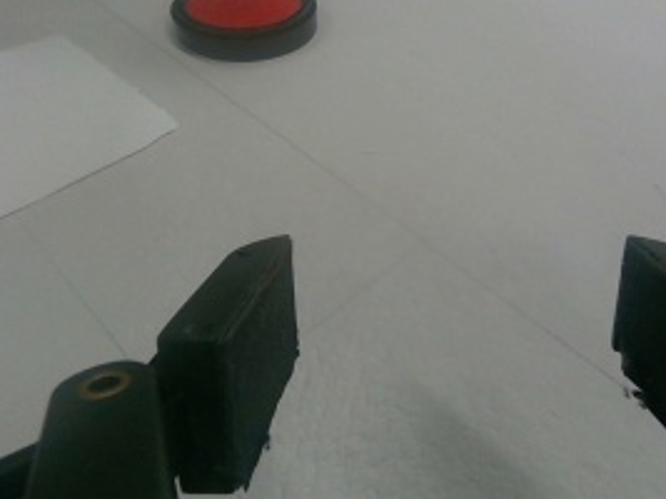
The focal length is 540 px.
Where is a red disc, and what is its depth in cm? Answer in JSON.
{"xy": [243, 3], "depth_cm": 26.2}
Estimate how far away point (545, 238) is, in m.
0.187
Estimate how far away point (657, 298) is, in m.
0.084
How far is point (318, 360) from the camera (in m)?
0.152
